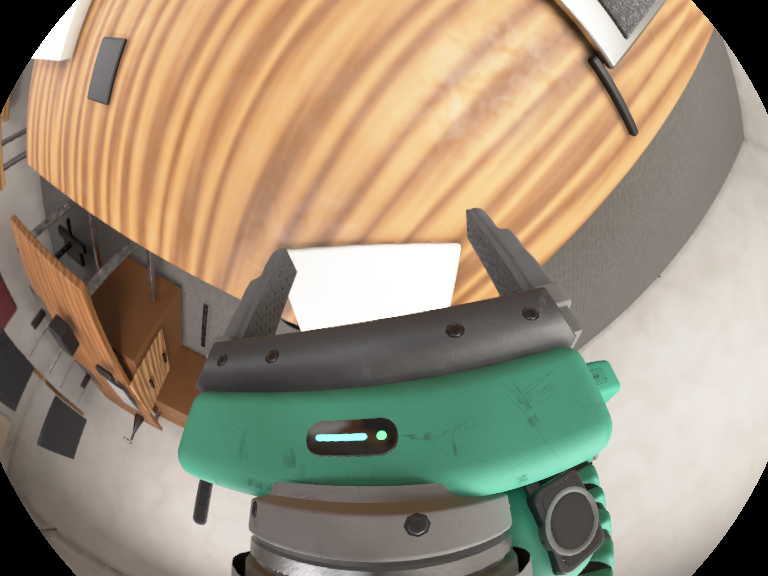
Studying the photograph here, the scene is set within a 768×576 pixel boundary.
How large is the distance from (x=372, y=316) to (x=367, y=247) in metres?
0.128

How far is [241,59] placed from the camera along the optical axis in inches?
6.65

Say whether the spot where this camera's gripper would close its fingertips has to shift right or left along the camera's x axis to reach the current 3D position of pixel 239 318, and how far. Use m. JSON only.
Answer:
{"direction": "left", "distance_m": 0.061}

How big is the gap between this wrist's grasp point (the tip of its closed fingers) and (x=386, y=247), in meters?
0.182

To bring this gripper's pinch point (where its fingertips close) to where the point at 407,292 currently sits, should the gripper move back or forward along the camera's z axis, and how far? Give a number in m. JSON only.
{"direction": "forward", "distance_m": 0.229}

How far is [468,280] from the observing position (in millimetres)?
381

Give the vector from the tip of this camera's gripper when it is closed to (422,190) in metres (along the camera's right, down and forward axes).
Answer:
(0.052, -0.090, 0.140)

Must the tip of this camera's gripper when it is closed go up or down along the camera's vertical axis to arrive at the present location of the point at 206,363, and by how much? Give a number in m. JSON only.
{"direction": "down", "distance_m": 0.054}

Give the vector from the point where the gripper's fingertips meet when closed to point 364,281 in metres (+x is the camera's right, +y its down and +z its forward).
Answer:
(-0.023, 0.019, 0.214)

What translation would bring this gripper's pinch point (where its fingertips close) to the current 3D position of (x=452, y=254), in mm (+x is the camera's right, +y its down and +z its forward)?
(98, -17, 186)

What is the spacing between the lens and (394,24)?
0.525ft

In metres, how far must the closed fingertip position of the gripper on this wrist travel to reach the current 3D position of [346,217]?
0.178

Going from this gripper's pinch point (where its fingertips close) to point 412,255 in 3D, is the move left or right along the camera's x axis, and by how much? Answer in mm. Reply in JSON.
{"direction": "right", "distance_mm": 43}

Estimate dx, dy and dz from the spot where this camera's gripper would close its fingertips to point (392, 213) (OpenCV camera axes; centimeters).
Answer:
(1.6, -6.5, 16.0)

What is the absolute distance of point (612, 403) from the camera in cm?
138.2

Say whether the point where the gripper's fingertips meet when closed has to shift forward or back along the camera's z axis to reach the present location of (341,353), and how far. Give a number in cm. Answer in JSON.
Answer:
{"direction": "back", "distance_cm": 8.8}

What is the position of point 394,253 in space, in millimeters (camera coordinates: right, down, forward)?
(14, -46, 334)

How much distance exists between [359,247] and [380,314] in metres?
0.126

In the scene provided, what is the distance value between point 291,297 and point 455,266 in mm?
253

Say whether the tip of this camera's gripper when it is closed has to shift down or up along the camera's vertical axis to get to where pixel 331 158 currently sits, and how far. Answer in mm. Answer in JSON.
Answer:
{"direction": "up", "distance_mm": 120}
